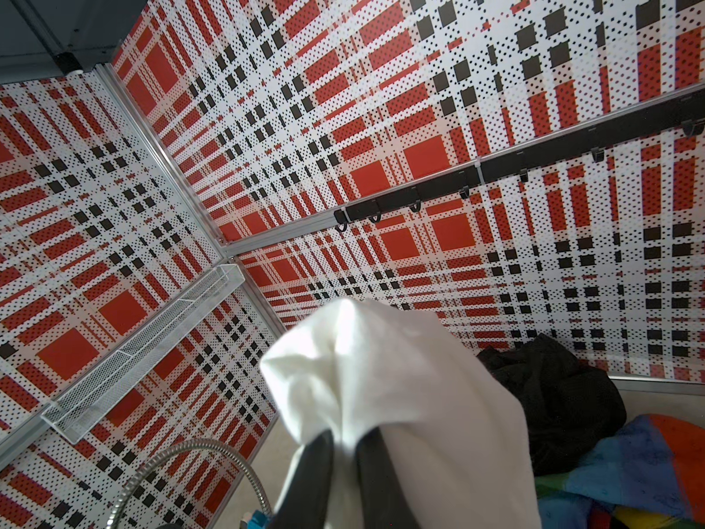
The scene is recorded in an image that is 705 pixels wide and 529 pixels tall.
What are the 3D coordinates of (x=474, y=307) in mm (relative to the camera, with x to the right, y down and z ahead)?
(274, 90, 671)

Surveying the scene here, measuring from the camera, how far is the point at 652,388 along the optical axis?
55.1 cm

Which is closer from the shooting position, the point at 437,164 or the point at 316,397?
the point at 316,397

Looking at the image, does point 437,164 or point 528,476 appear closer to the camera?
point 528,476

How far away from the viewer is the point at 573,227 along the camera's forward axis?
48.8 centimetres

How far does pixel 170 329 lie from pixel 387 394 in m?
0.71

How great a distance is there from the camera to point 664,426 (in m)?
0.41

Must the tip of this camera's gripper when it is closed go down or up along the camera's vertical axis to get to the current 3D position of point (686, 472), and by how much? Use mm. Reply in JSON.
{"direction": "down", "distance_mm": 176}

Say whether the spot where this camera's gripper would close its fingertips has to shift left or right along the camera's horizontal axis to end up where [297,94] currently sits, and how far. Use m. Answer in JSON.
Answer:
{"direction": "left", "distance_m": 0.097}

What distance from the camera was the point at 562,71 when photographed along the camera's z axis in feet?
1.23

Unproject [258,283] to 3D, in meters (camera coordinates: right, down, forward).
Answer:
(-0.296, 0.056, 0.934)

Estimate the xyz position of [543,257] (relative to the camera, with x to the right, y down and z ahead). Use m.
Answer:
(0.342, -0.013, 0.539)

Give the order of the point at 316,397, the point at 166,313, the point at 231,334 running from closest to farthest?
the point at 316,397
the point at 166,313
the point at 231,334

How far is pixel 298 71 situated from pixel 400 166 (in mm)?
237

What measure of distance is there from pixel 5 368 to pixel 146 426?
0.28 m

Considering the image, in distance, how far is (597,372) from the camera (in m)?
0.53

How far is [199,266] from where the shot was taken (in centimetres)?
83.1

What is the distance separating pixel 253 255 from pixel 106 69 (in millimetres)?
532

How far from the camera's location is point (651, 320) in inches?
20.71

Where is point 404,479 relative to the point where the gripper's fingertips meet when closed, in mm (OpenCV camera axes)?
(16, 1, -21)

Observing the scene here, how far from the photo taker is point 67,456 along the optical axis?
0.57 meters

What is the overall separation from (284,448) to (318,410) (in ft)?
2.73

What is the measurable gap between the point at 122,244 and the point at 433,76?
738 millimetres

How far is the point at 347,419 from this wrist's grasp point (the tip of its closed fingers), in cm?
1.8

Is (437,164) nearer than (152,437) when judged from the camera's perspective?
Yes

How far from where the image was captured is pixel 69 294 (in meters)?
0.60

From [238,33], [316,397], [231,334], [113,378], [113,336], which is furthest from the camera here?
[231,334]
